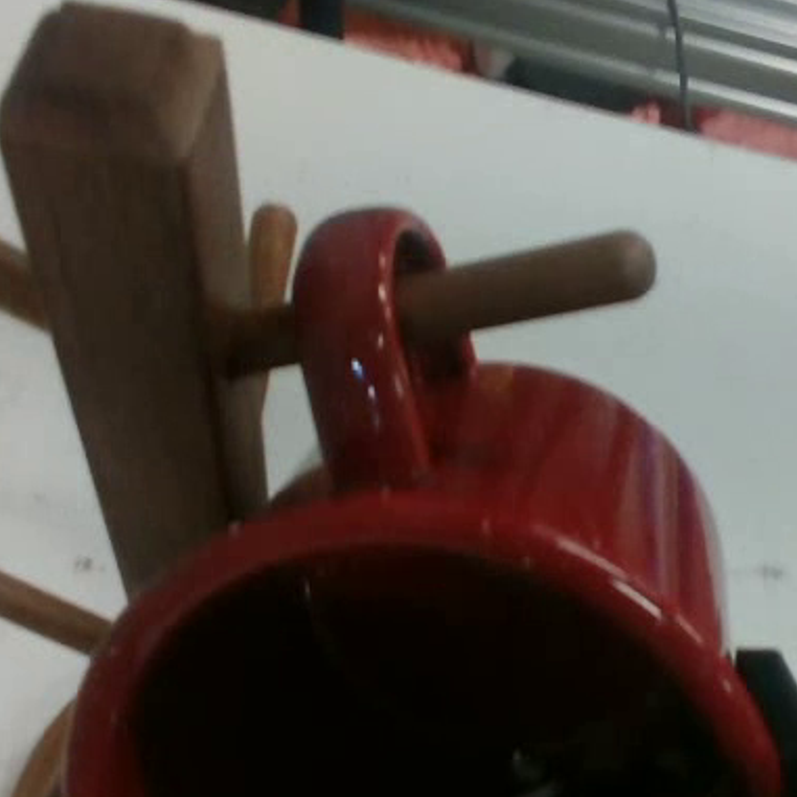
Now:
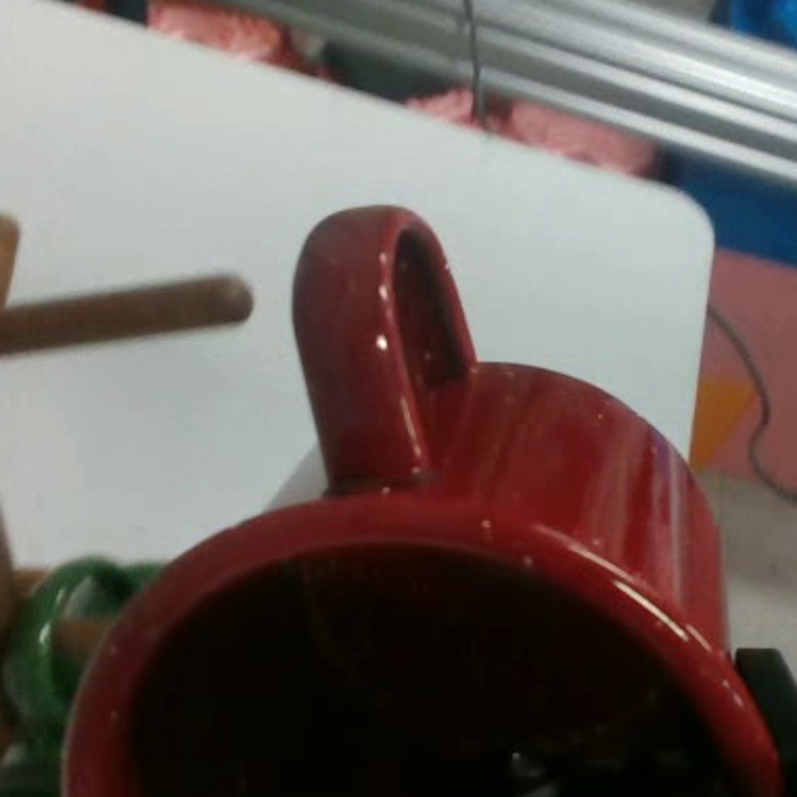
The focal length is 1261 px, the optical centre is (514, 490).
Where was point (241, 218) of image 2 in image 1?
[453, 234]
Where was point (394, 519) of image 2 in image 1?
moved
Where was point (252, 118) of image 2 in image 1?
[460, 129]
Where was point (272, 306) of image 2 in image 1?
hidden
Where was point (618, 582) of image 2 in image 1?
moved
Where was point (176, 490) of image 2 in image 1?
hidden
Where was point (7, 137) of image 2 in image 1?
hidden
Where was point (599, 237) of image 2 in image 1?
out of view
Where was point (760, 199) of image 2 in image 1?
out of view
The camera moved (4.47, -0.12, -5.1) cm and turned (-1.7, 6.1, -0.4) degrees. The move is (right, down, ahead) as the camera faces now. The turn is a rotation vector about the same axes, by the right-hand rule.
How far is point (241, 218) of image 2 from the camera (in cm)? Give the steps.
Same point in image 1: (453, 234)
Lens distortion: small
Corrected for the turn = (453, 234) rotated by (1.7, -6.1, 0.4) degrees = (318, 191)
Shift in x = 318 - 241 = 77 px
Pixels from centre = 318 - 514 = -196 px
Depth = (focal length * move right - pixels from centre * move ahead) / shift = (1261 * 4.47 - (-196) * (-5.1)) / 77 = (5636.67 - 999.6) / 77 = 4637.07 / 77 = 60.2 cm
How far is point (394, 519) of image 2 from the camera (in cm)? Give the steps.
Same point in image 1: it moved, so can't triangulate
Depth: about 13.3 cm
